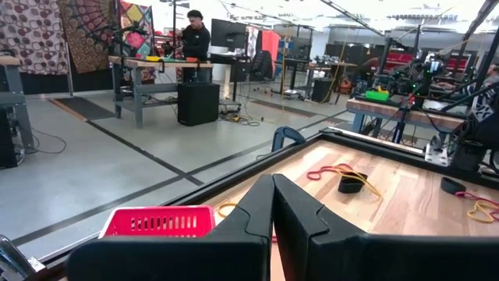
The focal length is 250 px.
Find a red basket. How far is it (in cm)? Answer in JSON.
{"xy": [182, 221], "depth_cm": 29.7}
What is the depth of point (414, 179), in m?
0.58
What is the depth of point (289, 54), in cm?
515.6
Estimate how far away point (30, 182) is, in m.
1.94
